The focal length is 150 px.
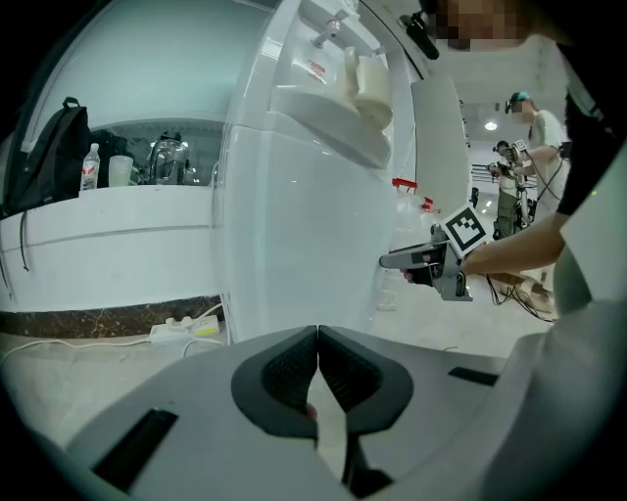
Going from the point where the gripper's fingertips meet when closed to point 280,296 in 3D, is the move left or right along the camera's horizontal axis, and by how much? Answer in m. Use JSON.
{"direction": "left", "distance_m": 0.047}

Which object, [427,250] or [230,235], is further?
[427,250]

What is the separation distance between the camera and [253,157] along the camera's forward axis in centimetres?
11.4

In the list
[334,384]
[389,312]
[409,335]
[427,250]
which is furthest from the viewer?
[389,312]

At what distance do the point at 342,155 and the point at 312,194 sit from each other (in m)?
0.076

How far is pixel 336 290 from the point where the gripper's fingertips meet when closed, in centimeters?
11.0

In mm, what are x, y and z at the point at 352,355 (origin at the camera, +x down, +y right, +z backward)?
(56, 20, -69)

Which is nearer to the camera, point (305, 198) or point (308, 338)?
point (308, 338)

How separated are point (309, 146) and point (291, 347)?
0.183 meters

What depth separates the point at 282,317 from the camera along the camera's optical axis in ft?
0.540

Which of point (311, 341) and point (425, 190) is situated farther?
point (425, 190)

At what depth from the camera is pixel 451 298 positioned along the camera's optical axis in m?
0.204

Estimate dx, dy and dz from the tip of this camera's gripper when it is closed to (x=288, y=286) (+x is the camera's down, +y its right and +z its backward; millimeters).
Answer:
(-13, -39, -56)

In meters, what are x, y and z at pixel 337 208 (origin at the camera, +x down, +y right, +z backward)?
(-0.055, 0.028, -0.186)

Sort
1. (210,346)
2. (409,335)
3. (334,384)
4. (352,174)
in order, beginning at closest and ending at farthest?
(334,384) < (352,174) < (210,346) < (409,335)

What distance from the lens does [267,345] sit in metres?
0.074

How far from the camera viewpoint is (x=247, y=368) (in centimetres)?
5.3

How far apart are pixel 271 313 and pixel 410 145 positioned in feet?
5.205

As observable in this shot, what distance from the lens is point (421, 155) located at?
96.2 cm

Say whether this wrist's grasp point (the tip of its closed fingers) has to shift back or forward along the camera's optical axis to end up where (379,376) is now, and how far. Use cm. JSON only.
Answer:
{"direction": "back", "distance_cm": 6.0}

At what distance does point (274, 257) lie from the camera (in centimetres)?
15.1

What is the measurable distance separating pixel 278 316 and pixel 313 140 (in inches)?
8.11

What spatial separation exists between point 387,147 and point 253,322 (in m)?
0.315

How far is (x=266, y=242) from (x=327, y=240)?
0.250 feet

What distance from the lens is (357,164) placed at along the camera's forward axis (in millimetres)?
195

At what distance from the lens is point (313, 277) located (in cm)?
18.6

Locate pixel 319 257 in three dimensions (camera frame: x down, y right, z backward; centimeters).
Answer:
(0.8, 0.5, -18.4)
